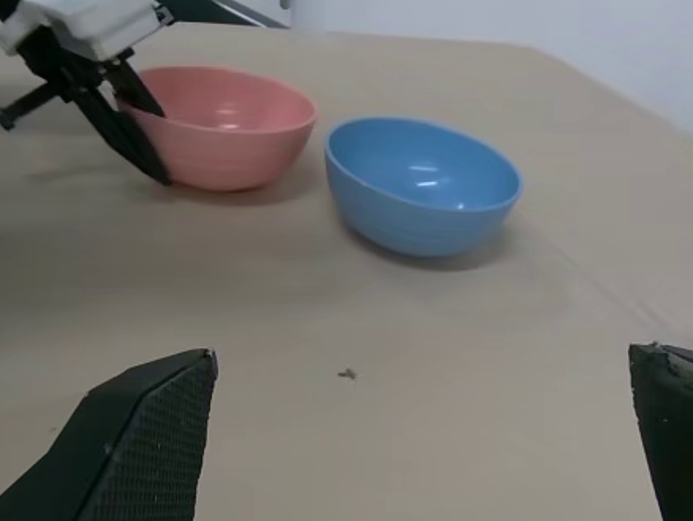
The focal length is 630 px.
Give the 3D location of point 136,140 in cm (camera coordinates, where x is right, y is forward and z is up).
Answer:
(-12.7, 38.7, 7.3)

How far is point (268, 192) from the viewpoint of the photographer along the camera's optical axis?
1.397 feet

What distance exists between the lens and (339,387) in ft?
0.949

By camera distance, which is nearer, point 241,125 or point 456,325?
point 456,325

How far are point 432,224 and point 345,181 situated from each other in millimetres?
56

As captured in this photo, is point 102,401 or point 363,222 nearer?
point 102,401

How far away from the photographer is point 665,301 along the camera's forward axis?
0.404 meters

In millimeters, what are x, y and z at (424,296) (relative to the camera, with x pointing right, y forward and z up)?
(46, 361, -21)

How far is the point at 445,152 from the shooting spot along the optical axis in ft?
1.454

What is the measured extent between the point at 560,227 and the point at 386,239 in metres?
0.172

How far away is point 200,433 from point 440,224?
0.883 ft

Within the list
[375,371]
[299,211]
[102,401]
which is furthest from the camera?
[299,211]

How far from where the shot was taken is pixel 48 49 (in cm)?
35.9

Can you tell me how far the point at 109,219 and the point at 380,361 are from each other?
0.599ft

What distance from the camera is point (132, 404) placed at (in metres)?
0.074

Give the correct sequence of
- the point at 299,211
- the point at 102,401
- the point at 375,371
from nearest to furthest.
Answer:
1. the point at 102,401
2. the point at 375,371
3. the point at 299,211

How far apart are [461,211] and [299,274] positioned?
9.7 cm

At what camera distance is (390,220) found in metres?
0.351

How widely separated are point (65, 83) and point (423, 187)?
9.23 inches

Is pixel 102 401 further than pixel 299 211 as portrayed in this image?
No

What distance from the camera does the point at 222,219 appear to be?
1.279 feet

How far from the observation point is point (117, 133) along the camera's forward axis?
383 mm

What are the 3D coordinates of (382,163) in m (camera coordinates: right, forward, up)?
(0.025, 0.434, 0.066)
